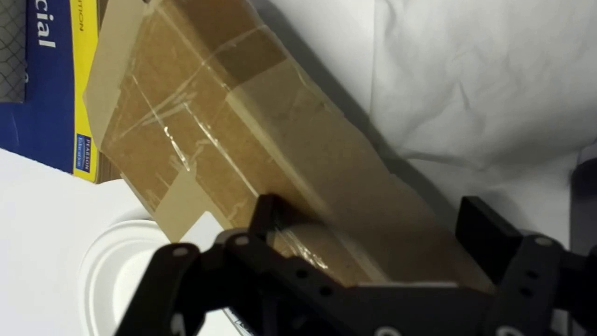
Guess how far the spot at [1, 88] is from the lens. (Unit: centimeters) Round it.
That's 24 centimeters.
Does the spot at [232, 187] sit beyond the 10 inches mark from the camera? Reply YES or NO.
NO
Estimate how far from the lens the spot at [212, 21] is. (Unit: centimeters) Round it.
About 15 centimeters from the camera.
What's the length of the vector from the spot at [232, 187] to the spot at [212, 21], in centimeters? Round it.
Roughly 8 centimeters in a straight line.
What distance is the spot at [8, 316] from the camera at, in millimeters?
The spot at [8, 316] sits about 424 millimeters away.
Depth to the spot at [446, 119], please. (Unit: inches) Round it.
Approximately 7 inches.
